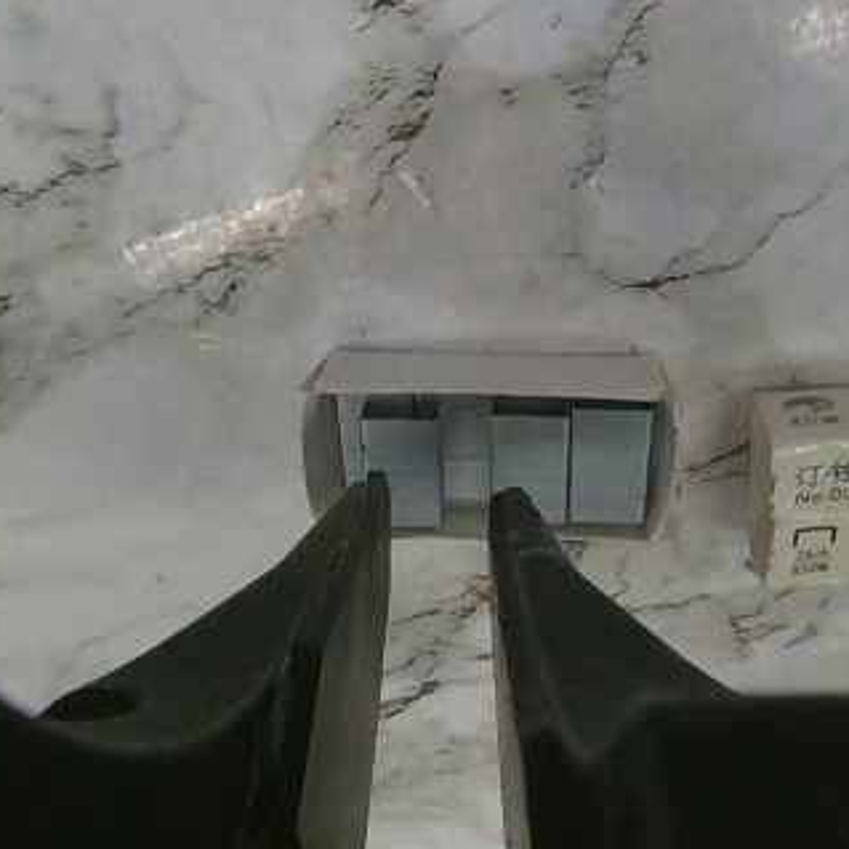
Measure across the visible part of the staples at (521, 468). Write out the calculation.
Physical span ≈ 1.2 cm
Edges: (491, 468), (565, 468)
Apparent span = 565 − 491 = 74 px
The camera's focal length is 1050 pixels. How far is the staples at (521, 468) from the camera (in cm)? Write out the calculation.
Distance from the camera = focal length × physical span ÷ apparent span = 1050 × 1.2 ÷ 74 = 17.0 cm
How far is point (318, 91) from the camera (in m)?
0.149
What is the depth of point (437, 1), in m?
0.142
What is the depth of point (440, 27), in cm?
14.3
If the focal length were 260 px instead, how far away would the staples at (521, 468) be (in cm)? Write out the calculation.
Distance from the camera = focal length × physical span ÷ apparent span = 260 × 1.2 ÷ 74 = 4.2 cm
